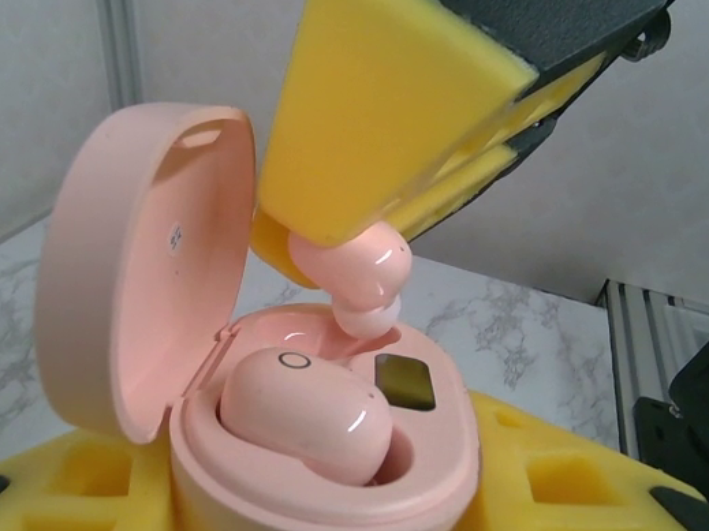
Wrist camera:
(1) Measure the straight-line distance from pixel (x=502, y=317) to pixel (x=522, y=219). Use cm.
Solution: 15.8 cm
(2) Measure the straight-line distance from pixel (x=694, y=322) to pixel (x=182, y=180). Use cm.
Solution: 73.4 cm
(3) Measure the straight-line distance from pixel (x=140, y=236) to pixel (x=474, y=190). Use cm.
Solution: 7.9 cm
